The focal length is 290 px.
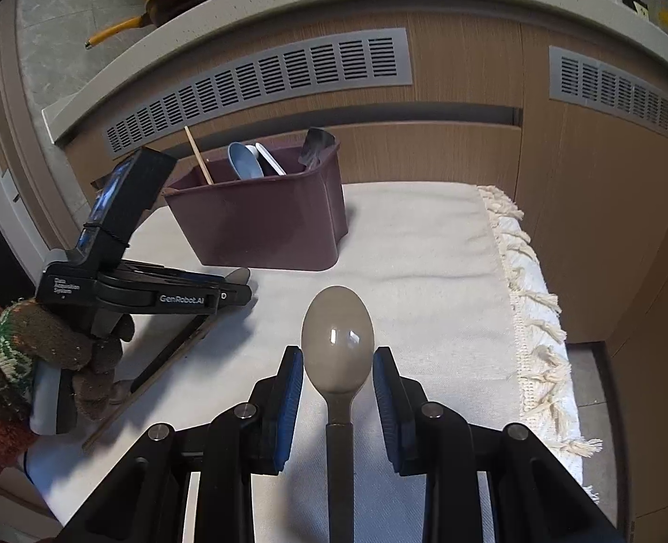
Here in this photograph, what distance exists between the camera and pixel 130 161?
0.439ft

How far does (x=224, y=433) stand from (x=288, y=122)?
1.329 ft

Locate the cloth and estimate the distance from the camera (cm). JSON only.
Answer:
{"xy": [433, 266], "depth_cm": 25.8}

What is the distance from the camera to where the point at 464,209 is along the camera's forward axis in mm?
319

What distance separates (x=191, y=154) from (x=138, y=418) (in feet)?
1.393

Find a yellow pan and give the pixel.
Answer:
(188, 1)

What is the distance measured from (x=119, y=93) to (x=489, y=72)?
0.601 metres

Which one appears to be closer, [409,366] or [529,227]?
[409,366]

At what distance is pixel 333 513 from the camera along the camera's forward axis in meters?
0.079

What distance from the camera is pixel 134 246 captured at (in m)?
0.414

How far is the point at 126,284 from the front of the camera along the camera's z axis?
0.130 m

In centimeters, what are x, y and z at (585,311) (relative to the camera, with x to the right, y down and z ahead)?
(56.4, 8.3, 46.8)

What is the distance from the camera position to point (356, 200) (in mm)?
379

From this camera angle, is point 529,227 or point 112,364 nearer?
point 112,364

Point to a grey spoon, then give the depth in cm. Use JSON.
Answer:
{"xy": [336, 338], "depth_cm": 12.0}

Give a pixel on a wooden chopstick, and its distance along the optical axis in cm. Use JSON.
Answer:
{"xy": [148, 385], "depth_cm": 21.1}

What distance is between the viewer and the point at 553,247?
398mm

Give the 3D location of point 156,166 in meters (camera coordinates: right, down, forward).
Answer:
(-0.107, -0.064, 0.144)

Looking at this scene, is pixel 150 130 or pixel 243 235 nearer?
pixel 243 235

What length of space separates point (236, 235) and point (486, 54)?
370mm

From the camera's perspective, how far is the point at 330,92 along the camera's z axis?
1.092 feet
